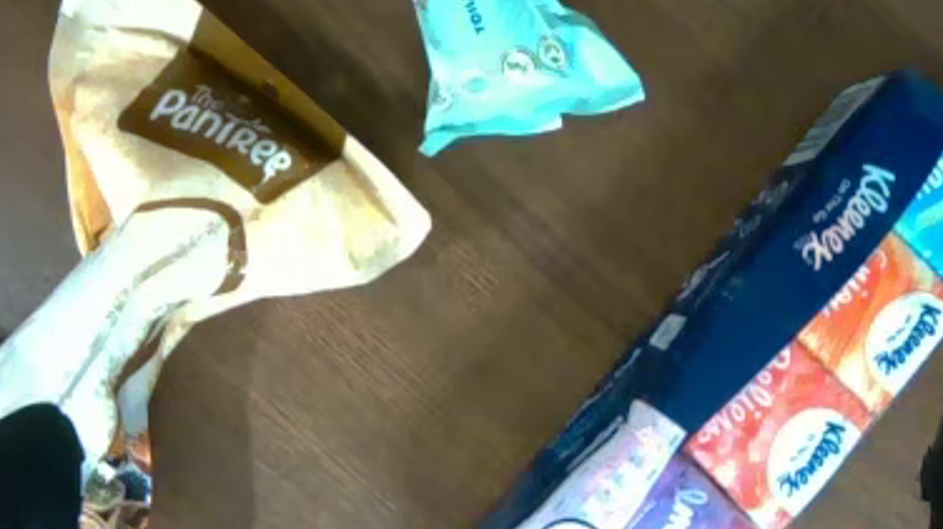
After going 10 cm forward, am I still short of the teal wipes packet seen at column 525, row 63? Reply YES or NO.
Answer:
YES
Where does the multicolour tissue pack seen at column 711, row 437 sit laterally compared with the fingertips? Reply in plain English.
Answer:
The side offset from the fingertips to the multicolour tissue pack seen at column 711, row 437 works out to 5.8 cm to the right.
After a 7 cm push forward along its pointing axis, is the end effector still shy of the snack pouch seen at column 242, row 209? Reply YES or NO.
Answer:
YES
